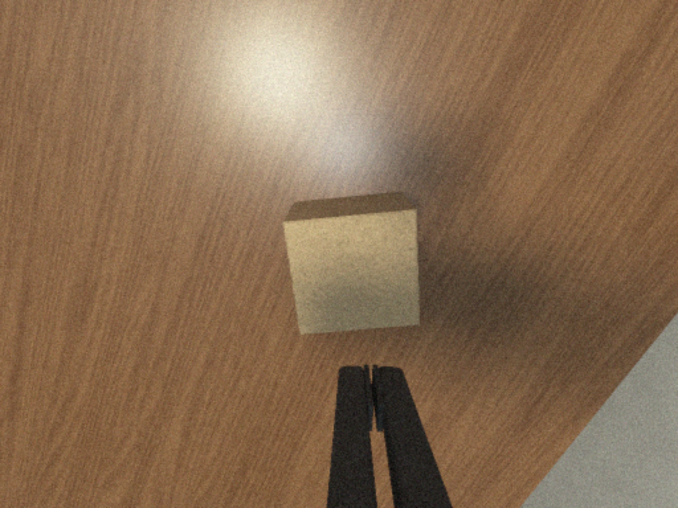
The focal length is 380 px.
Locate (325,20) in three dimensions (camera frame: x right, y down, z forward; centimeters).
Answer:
(-0.7, -11.6, 18.9)

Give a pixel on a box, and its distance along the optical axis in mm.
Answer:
(354,262), 181 mm

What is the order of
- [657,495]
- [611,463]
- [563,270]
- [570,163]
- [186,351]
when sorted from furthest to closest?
[611,463] → [657,495] → [186,351] → [563,270] → [570,163]

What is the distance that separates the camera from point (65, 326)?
247mm

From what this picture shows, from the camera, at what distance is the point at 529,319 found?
244 mm

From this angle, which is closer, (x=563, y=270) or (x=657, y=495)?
(x=563, y=270)

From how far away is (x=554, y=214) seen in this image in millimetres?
221

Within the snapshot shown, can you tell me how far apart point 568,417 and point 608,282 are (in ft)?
0.341

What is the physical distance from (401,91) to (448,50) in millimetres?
30

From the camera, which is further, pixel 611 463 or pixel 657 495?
pixel 611 463

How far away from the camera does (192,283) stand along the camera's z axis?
23.7 cm

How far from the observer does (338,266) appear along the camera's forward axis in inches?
7.14

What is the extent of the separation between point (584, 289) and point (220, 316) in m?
0.229

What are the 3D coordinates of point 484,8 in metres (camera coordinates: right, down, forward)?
(0.071, -0.121, 0.187)

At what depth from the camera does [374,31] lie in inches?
7.50

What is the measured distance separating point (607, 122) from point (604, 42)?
3.9 centimetres

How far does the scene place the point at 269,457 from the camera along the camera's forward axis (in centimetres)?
28.3

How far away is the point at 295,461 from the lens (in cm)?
28.4
